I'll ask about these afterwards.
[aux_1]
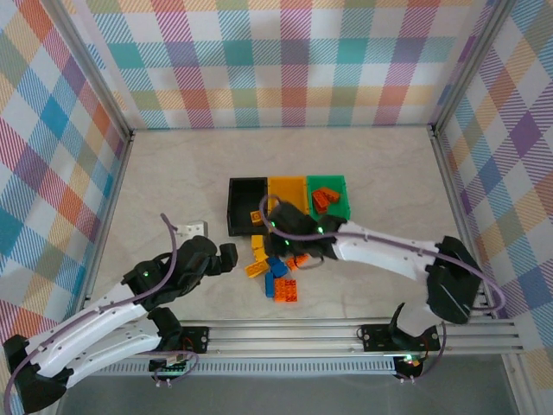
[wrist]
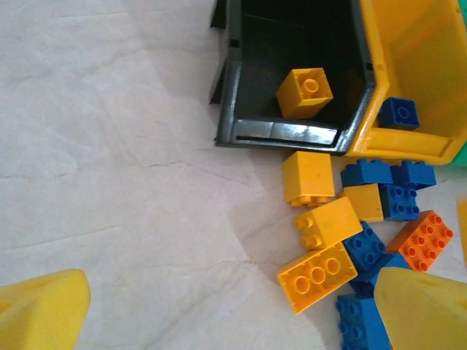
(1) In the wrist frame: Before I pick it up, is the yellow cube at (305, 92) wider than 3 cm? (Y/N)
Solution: Y.
